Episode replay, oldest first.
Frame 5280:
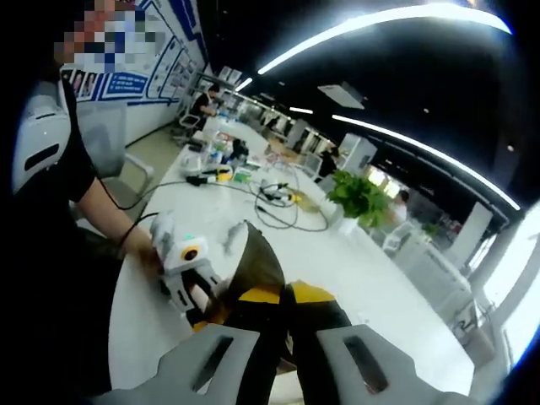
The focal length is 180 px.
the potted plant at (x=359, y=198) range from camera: 0.8 m
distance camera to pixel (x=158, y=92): 2.3 m
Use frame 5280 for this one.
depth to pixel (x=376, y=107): 3.3 m
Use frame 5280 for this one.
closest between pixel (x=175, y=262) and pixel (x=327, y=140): pixel (x=175, y=262)
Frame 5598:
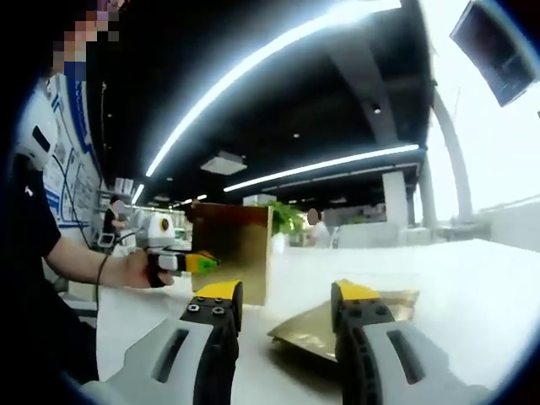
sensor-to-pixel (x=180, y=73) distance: 1.7 m
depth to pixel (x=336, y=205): 5.2 m
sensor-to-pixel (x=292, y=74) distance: 2.0 m
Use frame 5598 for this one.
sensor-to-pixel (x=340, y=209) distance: 5.2 m
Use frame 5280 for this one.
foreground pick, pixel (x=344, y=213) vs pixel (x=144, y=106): pixel (x=344, y=213)
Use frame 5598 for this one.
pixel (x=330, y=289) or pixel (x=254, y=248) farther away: pixel (x=330, y=289)
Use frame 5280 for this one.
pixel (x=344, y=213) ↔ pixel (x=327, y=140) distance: 5.1 m
